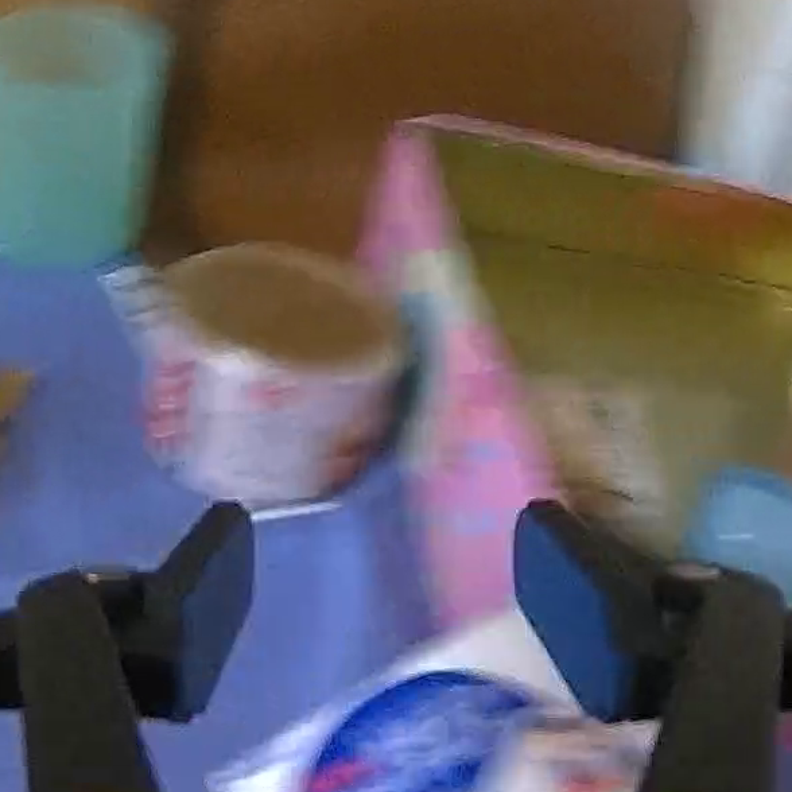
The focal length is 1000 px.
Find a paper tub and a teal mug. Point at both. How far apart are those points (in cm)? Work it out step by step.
Paper tub: at (268, 403), depth ≈ 30.5 cm
Teal mug: at (53, 134), depth ≈ 39.2 cm
Gap across the image ≈ 14.2 cm
Depth gap = 39.2 - 30.5 = 8.7 cm
Straight-line distance = sqrt(gap across the image^2 + depth gap^2) = sqrt(14.2^2 + 8.7^2) = 16.7 cm
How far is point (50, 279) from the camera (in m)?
0.406
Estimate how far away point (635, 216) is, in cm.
52.0
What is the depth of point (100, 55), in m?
0.409
